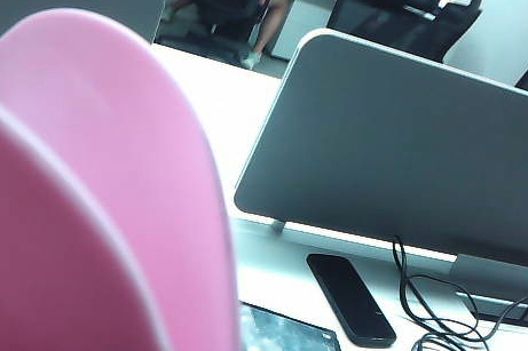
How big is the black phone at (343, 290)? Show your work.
True size ≈ 16.5 cm
Opposite edges: (321, 254), (379, 347)
Size in the image = √((379 − 321)² + (347 − 254)²) = 110 px
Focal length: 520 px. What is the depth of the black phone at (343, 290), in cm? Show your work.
Distance from the camera = focal length × true size / size in the image = 520 × 16.5 / 110 = 78.0 cm
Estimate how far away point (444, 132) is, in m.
0.814
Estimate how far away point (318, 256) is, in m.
0.841
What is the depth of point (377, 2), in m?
2.023
